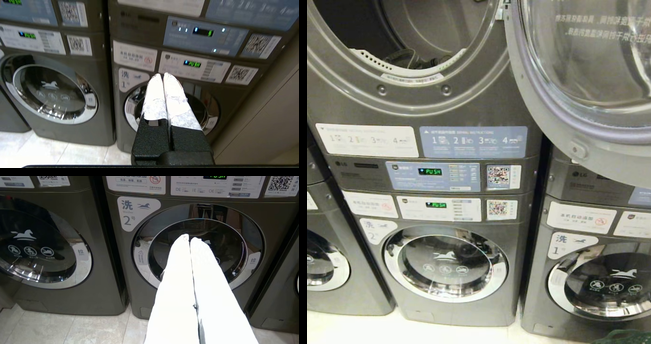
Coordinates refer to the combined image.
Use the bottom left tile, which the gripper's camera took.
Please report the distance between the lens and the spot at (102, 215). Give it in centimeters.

86 cm

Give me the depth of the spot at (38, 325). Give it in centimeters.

137 cm

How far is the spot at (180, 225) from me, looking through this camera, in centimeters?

79 cm

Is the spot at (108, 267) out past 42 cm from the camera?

yes

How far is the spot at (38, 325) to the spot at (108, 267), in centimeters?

67 cm

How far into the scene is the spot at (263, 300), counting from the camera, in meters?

1.07 m

